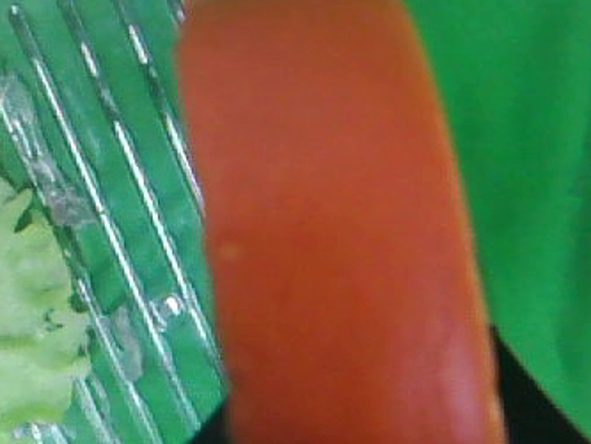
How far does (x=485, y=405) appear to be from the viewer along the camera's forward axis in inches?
2.60

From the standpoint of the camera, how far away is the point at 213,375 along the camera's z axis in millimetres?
220

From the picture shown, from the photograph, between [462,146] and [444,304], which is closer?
[444,304]

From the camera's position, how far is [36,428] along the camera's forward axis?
0.227 metres

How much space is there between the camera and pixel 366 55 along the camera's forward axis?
0.068m

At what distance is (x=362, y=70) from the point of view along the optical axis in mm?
67

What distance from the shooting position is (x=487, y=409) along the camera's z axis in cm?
6.6

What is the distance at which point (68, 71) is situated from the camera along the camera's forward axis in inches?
7.68

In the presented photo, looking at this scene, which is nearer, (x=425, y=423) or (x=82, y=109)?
(x=425, y=423)

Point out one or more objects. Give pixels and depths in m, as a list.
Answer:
- orange-brown crust [346,304]: 0.063 m

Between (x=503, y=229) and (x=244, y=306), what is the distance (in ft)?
0.477

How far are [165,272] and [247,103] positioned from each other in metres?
0.149

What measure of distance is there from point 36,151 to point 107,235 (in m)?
0.025

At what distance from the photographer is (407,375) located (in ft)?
0.208

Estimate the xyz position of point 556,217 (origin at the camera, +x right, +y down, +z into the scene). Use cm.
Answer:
(6.0, -0.1, 19.7)

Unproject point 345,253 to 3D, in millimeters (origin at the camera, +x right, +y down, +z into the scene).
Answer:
(4, 2, 64)

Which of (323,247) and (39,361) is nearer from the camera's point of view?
(323,247)

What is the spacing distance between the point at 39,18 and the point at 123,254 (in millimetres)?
56
